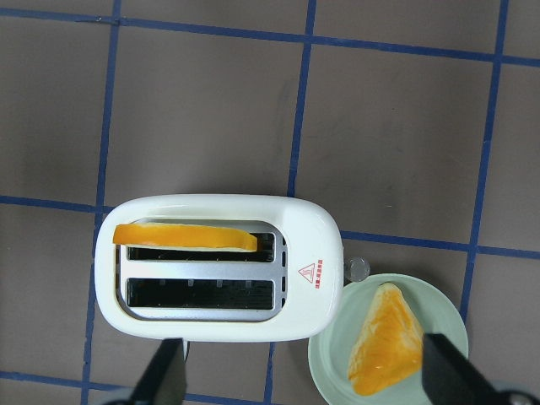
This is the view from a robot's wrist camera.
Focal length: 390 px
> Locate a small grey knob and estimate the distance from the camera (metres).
(358, 267), 0.37 meters
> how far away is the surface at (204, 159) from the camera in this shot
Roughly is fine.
Somewhere near 0.50 meters.
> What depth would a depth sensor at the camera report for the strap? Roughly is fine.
There isn't a strap in this view.
